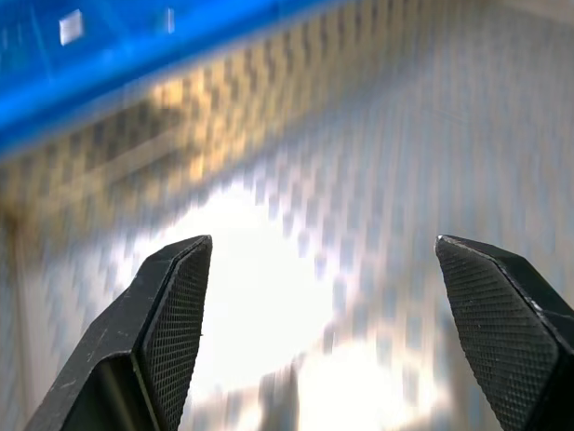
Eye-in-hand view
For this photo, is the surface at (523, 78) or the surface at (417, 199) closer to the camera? the surface at (417, 199)
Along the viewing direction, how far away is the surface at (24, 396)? 5.8 inches
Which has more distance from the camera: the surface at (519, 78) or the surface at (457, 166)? the surface at (519, 78)
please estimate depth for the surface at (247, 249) 7.1 inches
